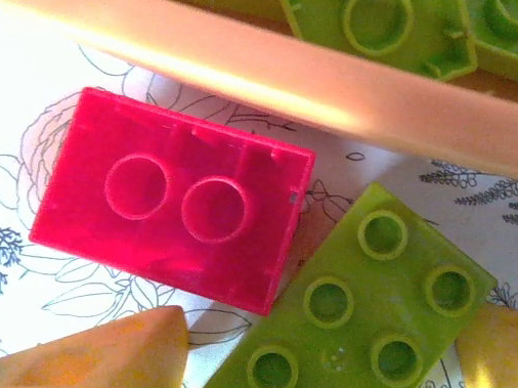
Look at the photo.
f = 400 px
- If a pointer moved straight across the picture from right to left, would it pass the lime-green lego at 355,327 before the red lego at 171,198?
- Yes
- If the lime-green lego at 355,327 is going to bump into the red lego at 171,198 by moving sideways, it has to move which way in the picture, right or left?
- Left
